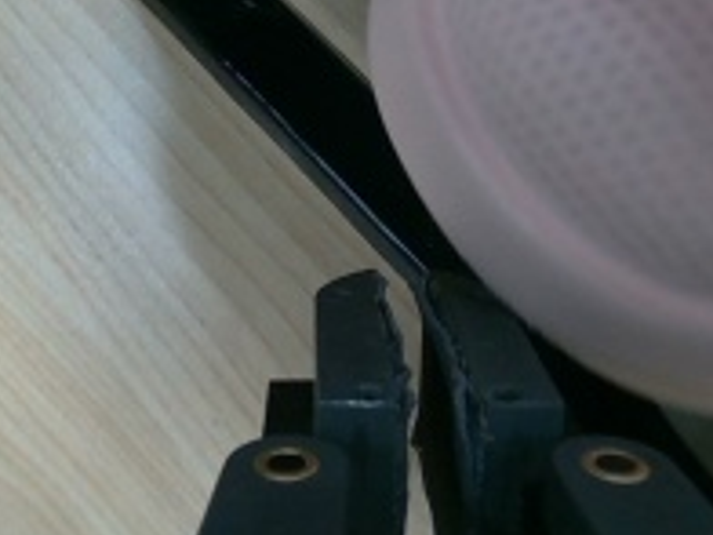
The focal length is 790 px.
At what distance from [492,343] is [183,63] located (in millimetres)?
183

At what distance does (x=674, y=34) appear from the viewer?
109 mm

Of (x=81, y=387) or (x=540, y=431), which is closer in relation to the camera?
(x=540, y=431)

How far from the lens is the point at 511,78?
0.107 metres

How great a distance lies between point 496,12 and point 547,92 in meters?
0.014

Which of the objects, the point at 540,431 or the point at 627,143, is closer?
the point at 540,431

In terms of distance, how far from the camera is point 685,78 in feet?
0.356

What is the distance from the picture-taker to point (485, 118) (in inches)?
3.65

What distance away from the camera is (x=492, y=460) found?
0.253 ft

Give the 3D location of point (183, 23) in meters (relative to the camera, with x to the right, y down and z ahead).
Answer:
(-0.052, -0.073, 0.238)

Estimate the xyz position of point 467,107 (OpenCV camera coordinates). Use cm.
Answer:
(1.3, -1.9, 9.3)

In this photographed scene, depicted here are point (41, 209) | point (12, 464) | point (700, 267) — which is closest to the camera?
point (700, 267)

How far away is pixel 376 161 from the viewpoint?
0.734 feet

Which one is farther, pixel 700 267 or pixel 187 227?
pixel 187 227

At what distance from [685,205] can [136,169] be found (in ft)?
0.537

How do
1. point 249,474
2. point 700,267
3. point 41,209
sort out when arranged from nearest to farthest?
1. point 249,474
2. point 700,267
3. point 41,209

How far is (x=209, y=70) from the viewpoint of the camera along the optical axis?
0.241 meters

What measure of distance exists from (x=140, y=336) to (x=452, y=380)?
0.142 metres

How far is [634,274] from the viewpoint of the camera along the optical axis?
0.289ft

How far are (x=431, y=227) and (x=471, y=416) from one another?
0.139m

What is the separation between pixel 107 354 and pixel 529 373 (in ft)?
0.498

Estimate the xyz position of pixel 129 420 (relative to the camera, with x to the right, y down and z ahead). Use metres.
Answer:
(-0.059, 0.040, 0.202)

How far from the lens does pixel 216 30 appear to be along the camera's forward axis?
237 millimetres
